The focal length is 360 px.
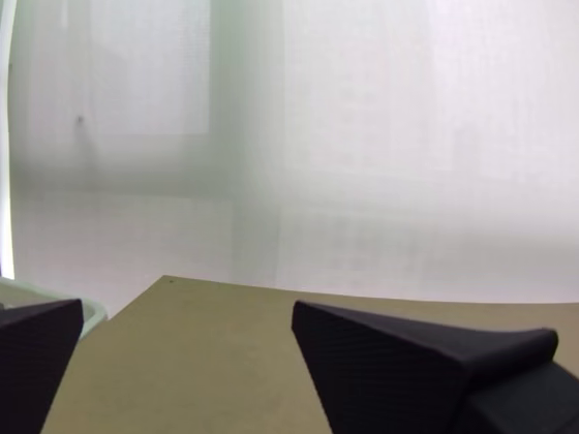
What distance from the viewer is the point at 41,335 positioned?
64 millimetres

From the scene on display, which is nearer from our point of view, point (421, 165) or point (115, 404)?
point (115, 404)

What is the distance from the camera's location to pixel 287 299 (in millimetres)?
534

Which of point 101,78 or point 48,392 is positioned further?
point 101,78

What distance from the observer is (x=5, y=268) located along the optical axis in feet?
2.012

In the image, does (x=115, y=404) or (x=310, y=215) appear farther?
(x=310, y=215)

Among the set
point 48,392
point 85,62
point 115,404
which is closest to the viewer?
point 48,392

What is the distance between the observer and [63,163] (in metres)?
0.578

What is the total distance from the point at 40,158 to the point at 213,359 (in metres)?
0.543

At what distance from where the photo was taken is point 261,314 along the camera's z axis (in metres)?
0.468

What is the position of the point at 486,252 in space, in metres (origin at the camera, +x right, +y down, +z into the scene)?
(0.376, 0.062, 0.593)

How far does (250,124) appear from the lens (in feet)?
1.865

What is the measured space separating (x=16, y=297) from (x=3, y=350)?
1.805 ft

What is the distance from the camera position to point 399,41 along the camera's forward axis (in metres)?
0.546

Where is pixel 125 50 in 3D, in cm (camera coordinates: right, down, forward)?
(-27.7, -30.8, 54.4)

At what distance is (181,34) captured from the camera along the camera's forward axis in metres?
0.542

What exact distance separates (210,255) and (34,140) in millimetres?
432

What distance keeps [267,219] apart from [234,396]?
0.340 meters

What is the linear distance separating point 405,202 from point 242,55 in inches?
14.29

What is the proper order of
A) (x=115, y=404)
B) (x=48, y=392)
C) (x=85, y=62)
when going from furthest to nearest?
1. (x=85, y=62)
2. (x=115, y=404)
3. (x=48, y=392)

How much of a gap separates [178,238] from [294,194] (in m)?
0.214

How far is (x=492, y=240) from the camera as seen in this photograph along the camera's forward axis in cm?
59.1

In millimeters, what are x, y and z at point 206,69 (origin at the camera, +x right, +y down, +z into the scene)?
(-129, -249, 553)
